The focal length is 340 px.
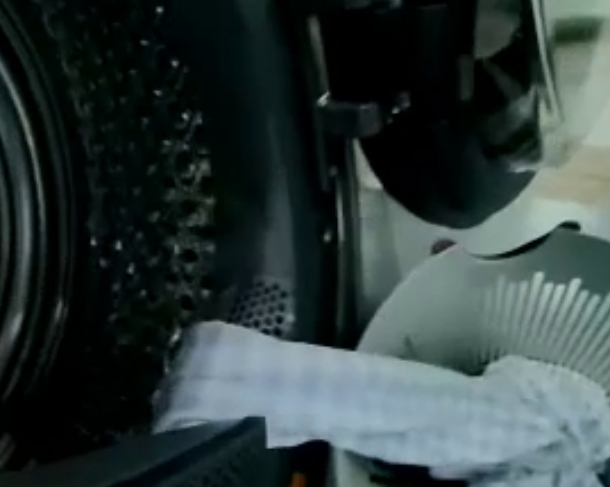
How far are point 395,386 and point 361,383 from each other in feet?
0.09

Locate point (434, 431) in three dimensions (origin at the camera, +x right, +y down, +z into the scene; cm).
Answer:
(8.6, 14.3, 22.4)

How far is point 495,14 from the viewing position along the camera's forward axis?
5.61 inches

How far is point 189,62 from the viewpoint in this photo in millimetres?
165

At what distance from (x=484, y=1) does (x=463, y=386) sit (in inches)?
10.69

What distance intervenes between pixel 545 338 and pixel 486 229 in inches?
13.65

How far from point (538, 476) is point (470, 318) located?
0.18 m

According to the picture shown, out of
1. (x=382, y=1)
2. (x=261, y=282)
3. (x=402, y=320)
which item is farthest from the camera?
(x=402, y=320)

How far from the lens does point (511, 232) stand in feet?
1.98

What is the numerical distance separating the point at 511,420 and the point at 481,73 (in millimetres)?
283

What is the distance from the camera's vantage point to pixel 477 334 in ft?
1.12

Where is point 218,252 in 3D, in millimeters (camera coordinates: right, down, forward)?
(-55, 6, 235)

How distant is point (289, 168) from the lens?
18.9cm

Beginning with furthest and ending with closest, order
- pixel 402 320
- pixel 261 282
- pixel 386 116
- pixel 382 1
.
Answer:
pixel 402 320 → pixel 261 282 → pixel 386 116 → pixel 382 1

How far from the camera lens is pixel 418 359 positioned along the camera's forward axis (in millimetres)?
308

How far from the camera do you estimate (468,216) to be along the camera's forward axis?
283 millimetres

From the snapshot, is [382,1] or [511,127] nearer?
[382,1]

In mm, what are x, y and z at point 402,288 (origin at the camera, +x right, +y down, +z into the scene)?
(71, 34, 250)

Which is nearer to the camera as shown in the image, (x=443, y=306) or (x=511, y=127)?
(x=511, y=127)

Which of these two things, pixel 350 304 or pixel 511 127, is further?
pixel 350 304

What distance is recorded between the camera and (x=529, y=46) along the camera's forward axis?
0.15m

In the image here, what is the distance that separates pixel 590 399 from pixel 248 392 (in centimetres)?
37.4

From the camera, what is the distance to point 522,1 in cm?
13.5
